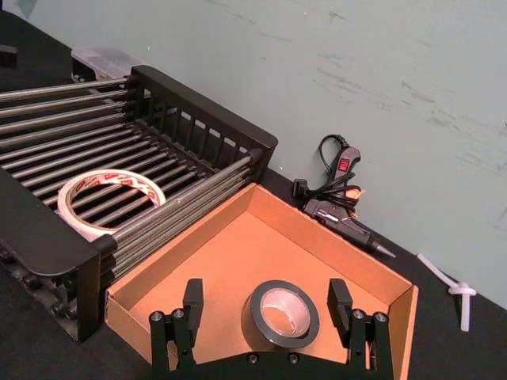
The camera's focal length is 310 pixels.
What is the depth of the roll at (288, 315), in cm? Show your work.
True size ≈ 6.1 cm
Edges: (242, 315), (318, 315)
Size in the image = 318 − 242 = 76 px
Distance from the camera = focal length × true size / size in the image = 310 × 6.1 / 76 = 24.9 cm
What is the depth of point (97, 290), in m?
0.191
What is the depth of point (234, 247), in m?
0.323
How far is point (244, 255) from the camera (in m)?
0.319
